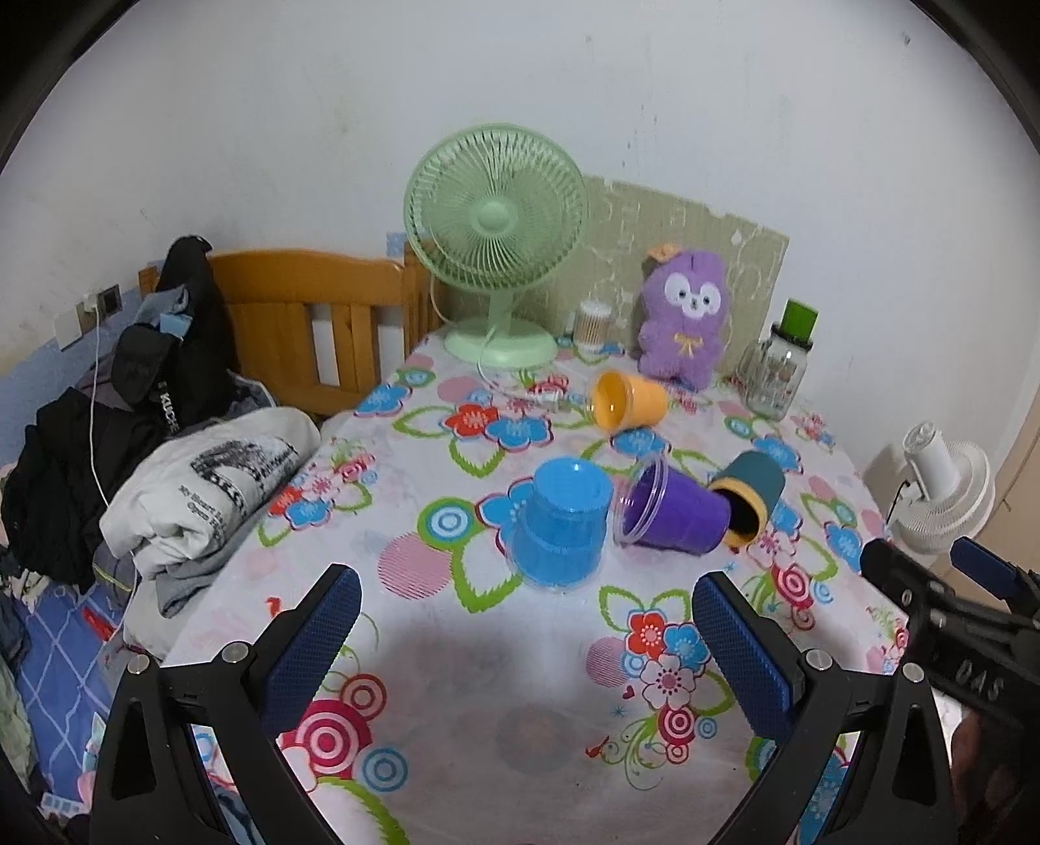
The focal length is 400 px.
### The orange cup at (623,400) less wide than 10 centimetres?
yes

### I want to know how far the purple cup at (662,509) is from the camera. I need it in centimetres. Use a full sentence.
Looking through the camera, the purple cup at (662,509) is about 28.6 centimetres away.

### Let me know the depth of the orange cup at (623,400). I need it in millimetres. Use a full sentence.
The distance from the camera to the orange cup at (623,400) is 443 millimetres.

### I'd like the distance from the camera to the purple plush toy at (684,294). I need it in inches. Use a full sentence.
Along the camera's viewing axis, the purple plush toy at (684,294) is 21.0 inches out.

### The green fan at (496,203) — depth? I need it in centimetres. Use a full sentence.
The depth of the green fan at (496,203) is 37.9 centimetres.

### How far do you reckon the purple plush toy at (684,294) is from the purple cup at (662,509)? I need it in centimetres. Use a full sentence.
The straight-line distance between the purple plush toy at (684,294) and the purple cup at (662,509) is 39.8 centimetres.

